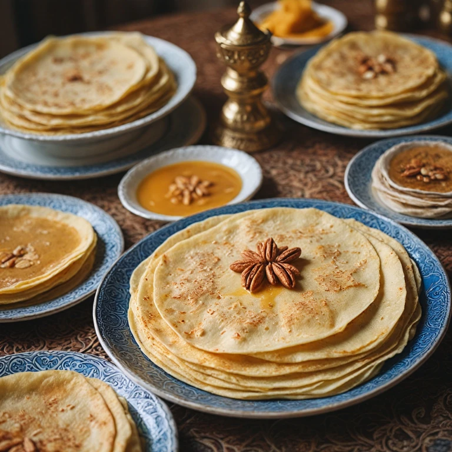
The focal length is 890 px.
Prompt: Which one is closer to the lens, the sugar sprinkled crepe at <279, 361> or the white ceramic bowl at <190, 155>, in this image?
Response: It's the sugar sprinkled crepe.

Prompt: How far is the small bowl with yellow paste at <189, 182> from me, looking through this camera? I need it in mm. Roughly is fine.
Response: The camera is 916 millimeters from the small bowl with yellow paste at <189, 182>.

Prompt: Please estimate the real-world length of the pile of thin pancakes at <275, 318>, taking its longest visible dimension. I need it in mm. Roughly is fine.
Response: Best guess, 227 millimeters.

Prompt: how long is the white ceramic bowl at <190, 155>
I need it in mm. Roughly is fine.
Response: I make the white ceramic bowl at <190, 155> about 150 millimeters.

